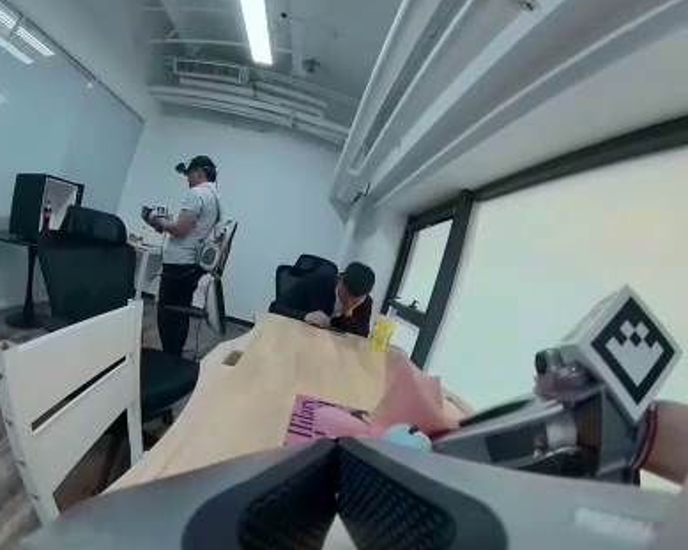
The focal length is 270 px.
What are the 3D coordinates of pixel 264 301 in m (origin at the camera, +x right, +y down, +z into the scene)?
(-1.040, 0.341, 3.370)

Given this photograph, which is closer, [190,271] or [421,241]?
[190,271]

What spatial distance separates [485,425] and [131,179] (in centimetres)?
436.5

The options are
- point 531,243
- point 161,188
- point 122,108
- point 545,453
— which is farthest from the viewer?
point 161,188

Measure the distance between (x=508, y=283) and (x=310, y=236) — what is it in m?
2.644

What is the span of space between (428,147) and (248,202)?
2.433 metres

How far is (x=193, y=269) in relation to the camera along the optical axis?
5.275 ft

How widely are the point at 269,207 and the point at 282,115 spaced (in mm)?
1166

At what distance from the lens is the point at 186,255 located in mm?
1567

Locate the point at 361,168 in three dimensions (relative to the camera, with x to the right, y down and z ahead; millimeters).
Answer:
(164, -957, 2343)

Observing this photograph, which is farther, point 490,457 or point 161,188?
point 161,188

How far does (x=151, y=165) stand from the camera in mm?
3047

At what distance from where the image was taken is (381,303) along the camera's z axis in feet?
8.280

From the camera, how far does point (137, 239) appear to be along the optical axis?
276.4 centimetres

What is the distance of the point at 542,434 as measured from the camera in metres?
0.132

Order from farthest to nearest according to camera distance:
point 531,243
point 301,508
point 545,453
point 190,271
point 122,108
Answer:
1. point 122,108
2. point 190,271
3. point 531,243
4. point 545,453
5. point 301,508

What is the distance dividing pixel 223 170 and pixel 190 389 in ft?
10.370

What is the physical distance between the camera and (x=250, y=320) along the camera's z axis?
3.336 meters

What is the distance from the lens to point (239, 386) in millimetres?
498

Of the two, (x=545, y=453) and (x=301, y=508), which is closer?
(x=301, y=508)

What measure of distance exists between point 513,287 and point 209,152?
12.249ft

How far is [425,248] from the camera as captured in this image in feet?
7.053

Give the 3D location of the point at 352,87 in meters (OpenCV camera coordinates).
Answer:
(0.127, -2.204, 2.833)
